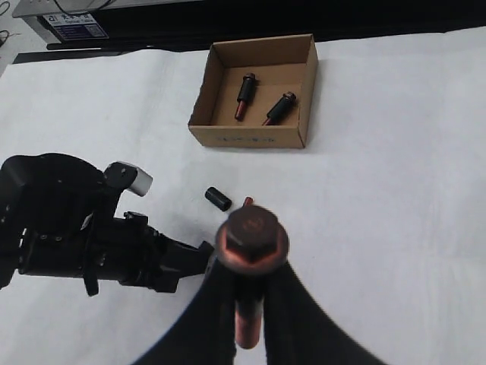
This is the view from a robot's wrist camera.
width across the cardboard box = 16.1 cm
